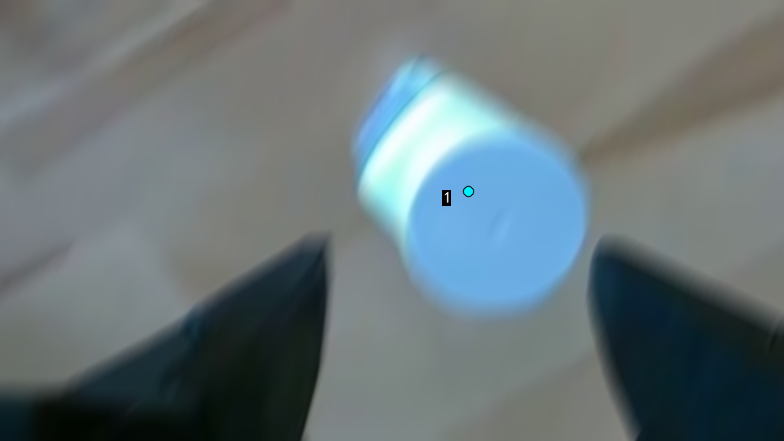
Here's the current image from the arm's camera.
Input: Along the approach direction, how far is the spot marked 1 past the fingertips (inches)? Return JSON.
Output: {"estimate_in": 0.8}
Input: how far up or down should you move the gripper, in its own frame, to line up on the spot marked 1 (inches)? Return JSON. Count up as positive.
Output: {"up_in": 0.3}
